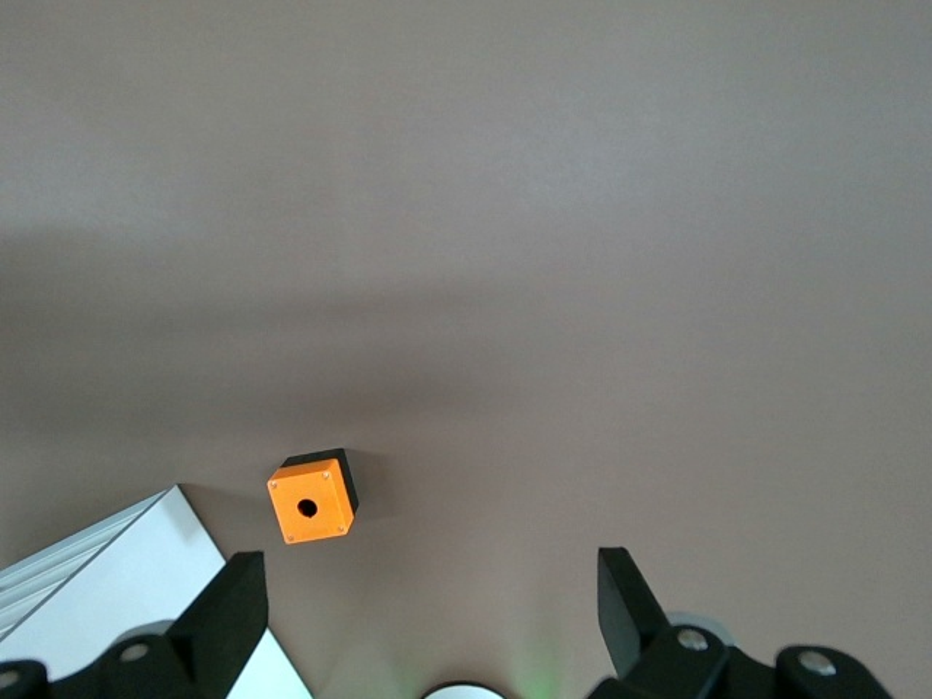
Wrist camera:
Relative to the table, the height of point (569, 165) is 0.000 m.
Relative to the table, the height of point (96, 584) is 0.174 m.
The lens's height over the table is 0.607 m.
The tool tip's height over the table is 0.462 m.
